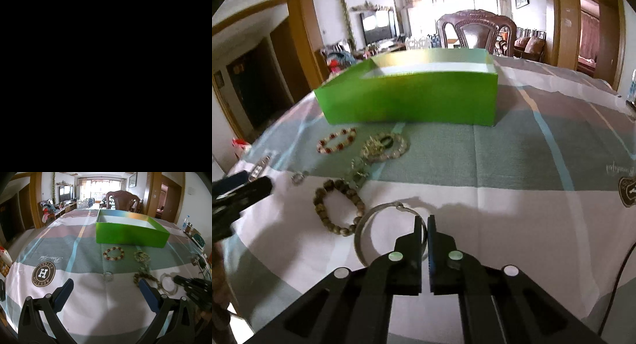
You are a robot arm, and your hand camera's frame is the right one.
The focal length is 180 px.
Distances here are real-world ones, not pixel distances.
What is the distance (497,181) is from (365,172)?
13.6 centimetres

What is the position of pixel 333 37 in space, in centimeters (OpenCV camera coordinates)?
(-177.0, -263.6, 241.0)

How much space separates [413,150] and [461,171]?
0.205 feet

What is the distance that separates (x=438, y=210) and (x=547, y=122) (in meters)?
0.218

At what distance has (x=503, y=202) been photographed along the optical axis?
14.3 cm

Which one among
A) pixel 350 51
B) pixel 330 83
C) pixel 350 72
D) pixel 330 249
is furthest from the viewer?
pixel 350 51

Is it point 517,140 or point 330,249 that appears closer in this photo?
point 330,249

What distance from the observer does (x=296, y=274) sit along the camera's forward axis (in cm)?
11.2

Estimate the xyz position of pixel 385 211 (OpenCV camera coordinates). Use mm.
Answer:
(-34, 35, 152)

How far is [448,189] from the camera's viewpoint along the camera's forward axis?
0.160 m

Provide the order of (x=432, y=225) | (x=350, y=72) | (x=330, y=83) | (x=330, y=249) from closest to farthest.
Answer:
(x=432, y=225) → (x=330, y=249) → (x=330, y=83) → (x=350, y=72)

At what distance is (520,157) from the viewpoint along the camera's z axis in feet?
0.574

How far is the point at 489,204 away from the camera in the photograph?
5.68 inches

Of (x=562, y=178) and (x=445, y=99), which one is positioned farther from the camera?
(x=445, y=99)

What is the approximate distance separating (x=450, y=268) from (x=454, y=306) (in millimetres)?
51

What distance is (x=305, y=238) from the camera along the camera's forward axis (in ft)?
0.455

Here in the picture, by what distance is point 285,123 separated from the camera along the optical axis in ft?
1.173

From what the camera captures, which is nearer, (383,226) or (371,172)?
(383,226)

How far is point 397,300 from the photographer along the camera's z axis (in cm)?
10.0

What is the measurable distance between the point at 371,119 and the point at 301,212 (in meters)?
0.166

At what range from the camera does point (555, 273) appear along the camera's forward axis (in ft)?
0.300

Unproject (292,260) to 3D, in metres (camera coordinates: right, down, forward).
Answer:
(-0.128, 0.085, 0.122)

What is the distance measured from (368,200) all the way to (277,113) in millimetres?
4758
